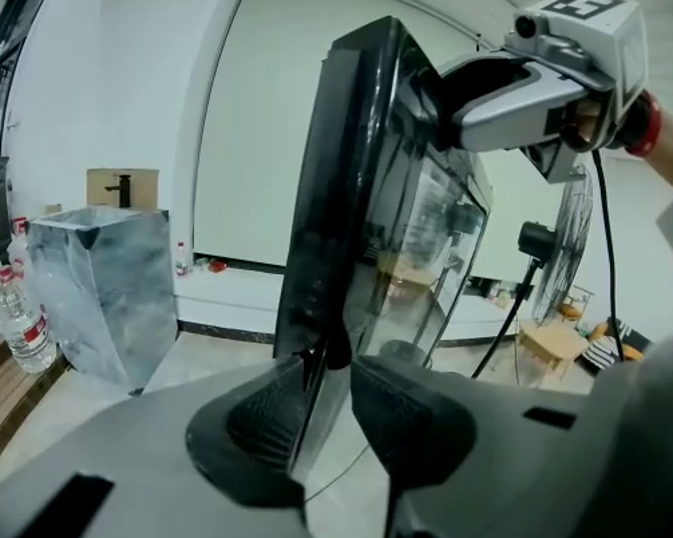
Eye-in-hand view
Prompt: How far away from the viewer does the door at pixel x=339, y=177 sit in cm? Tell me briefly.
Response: It's 7.5 cm away.

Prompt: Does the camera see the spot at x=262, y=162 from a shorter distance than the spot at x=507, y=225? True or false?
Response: true

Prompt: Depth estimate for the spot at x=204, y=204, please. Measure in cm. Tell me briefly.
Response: 107.7 cm from the camera.

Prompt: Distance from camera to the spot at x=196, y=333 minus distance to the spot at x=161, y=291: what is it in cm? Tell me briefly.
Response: My estimate is 30.2 cm.

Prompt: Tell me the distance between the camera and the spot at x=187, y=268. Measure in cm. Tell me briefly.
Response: 109.5 cm.

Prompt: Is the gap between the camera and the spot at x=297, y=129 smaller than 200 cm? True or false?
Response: true

